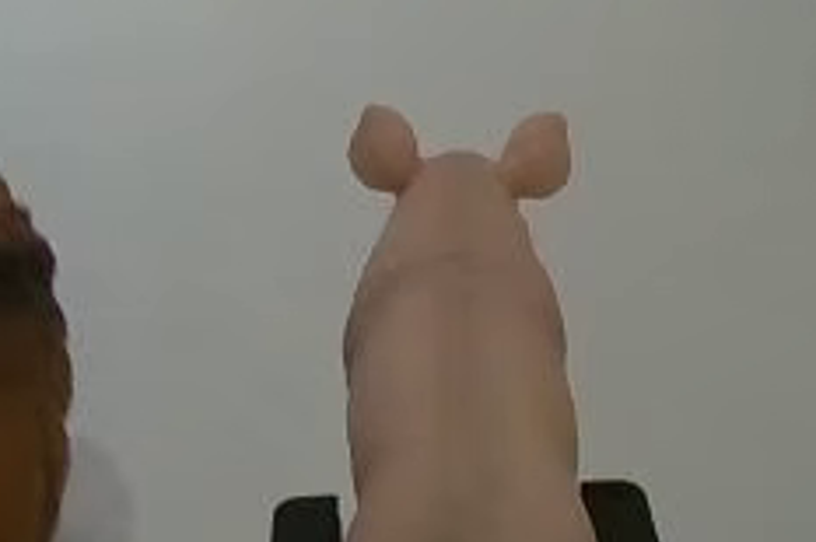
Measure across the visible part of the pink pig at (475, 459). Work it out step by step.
True size: about 2.6 cm
Endpoints: (351, 457), (575, 462)
Size in the image = sqrt((575 - 351)^2 + (462 - 457)^2) = 224 px
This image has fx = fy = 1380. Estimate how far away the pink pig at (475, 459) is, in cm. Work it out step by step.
Depth = focal length * true size / size in the image = 1380 * 2.6 / 224 = 16.0 cm
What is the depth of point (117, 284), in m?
0.282
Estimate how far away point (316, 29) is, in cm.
35.5
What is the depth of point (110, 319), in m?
0.276
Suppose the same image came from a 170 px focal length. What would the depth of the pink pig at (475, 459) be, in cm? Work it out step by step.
Depth = focal length * true size / size in the image = 170 * 2.6 / 224 = 2.0 cm
